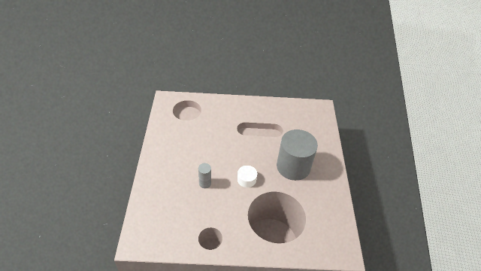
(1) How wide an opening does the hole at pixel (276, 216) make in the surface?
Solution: 49mm
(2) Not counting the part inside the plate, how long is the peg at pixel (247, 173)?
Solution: 9mm
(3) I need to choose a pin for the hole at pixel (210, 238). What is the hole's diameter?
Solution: 19mm
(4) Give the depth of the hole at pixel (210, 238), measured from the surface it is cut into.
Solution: 20mm
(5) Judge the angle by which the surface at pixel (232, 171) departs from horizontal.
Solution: 0 degrees
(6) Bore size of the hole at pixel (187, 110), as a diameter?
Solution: 29mm
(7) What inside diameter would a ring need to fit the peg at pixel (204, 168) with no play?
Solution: 11mm
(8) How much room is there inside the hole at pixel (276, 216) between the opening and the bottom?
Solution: 47mm
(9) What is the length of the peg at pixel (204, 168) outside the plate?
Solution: 22mm
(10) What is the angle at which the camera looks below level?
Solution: 48 degrees
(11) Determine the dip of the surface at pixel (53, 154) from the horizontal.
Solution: 0 degrees
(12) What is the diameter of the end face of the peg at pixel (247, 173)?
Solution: 17mm
